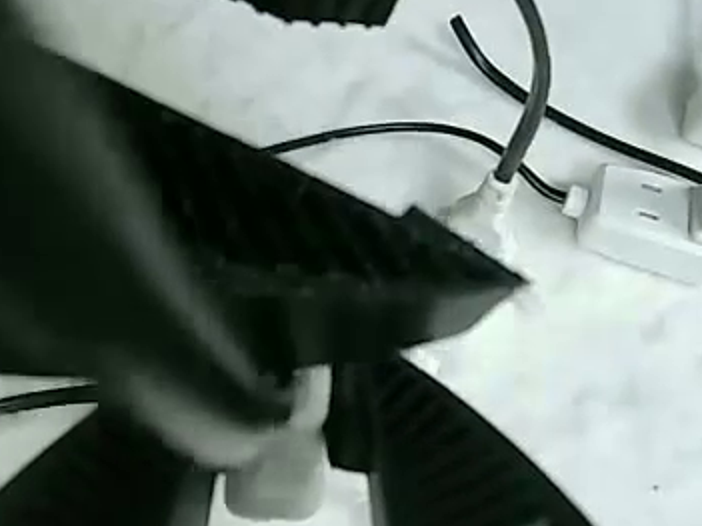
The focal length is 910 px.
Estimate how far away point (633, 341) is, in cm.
30.1
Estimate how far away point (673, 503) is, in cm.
27.4
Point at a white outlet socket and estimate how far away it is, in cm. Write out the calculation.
Location: (631, 215)
Edges: (636, 267), (666, 176)
Size in pixels = sqrt((666 - 636)^2 + (267 - 176)^2) = 96 px
Real size ≈ 3.4 cm
Depth = focal length * real size / size in pixels = 910 * 3.4 / 96 = 32.2 cm
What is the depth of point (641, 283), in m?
0.313
